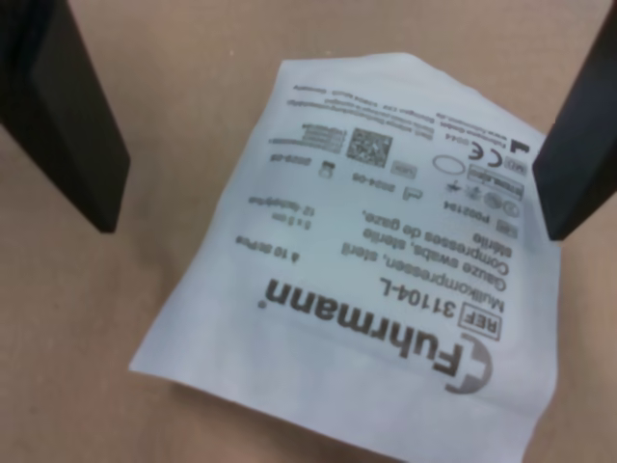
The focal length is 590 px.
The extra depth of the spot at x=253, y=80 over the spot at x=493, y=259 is 2.0 inches.
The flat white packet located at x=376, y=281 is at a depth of 4.3 inches.
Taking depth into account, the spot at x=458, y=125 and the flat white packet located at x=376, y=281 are 1.7 inches apart.
